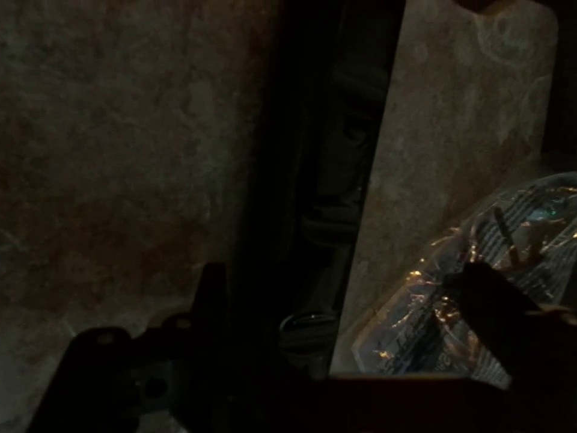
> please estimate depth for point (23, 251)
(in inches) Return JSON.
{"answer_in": 4.9}
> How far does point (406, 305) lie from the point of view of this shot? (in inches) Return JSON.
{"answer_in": 9.7}
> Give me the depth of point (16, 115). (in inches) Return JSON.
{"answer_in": 4.6}
